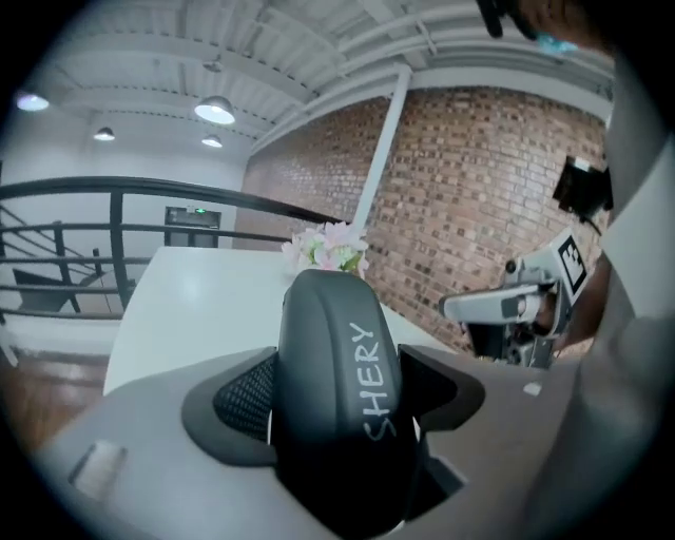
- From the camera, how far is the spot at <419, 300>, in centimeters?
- 98.1 cm
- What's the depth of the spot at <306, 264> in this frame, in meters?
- 0.308 m
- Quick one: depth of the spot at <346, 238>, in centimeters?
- 33.0 cm
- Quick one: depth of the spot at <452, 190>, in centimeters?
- 81.1 cm
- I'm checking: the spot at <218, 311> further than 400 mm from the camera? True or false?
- false
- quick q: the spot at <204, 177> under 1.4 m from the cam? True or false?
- false
